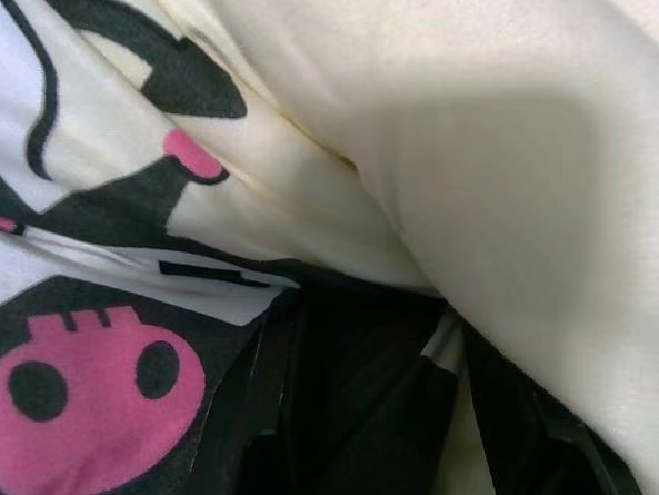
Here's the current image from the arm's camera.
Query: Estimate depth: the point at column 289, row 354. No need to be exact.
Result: Close to 8 cm.
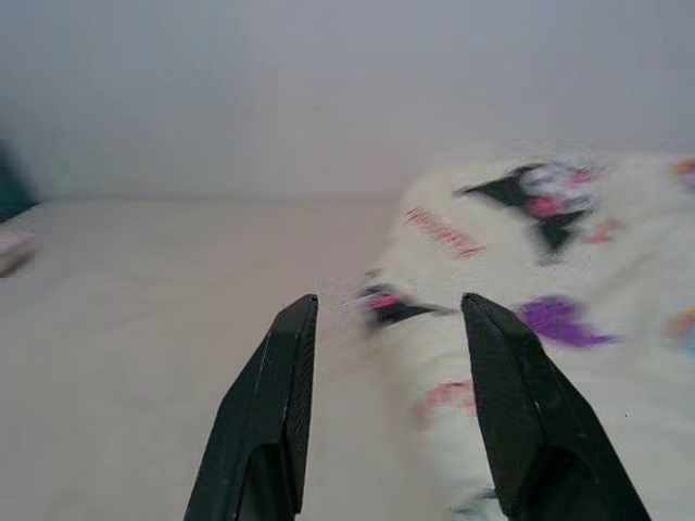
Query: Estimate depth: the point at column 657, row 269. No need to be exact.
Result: Close to 57 cm.
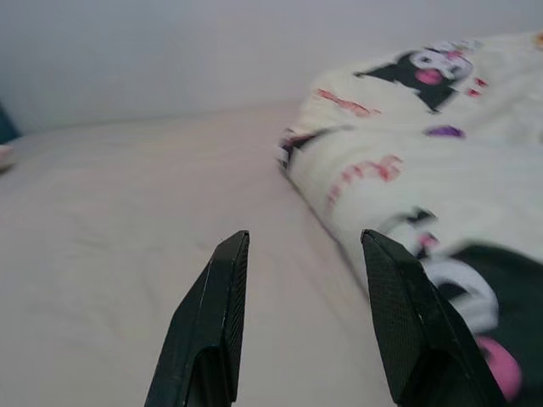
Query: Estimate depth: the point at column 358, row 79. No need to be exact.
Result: Close to 72 cm.
